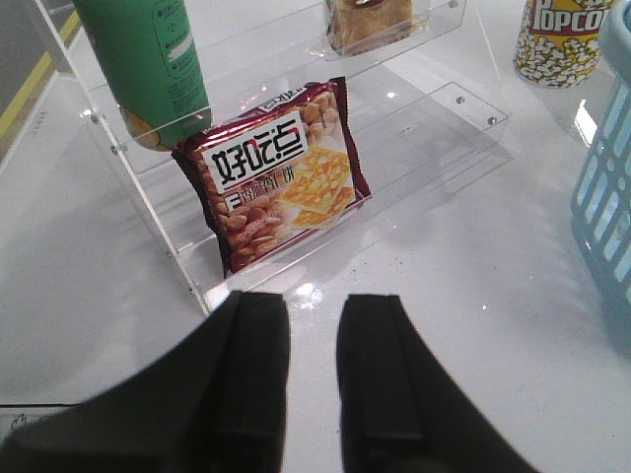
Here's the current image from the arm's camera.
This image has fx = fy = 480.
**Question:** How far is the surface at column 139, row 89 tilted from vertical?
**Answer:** 1°

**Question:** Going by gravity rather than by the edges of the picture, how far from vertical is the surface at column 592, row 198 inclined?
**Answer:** 6°

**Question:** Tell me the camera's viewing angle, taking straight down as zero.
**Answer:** 38°

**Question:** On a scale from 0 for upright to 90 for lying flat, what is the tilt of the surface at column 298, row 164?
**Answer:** 16°

